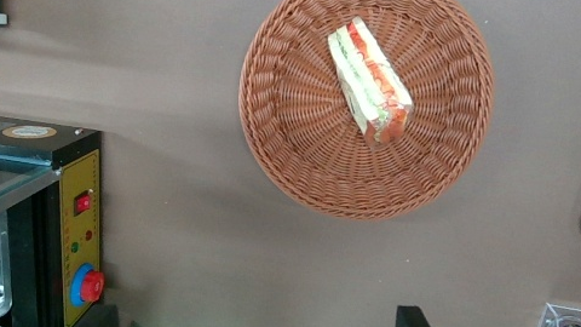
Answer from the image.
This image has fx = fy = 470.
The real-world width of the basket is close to 293 millimeters.
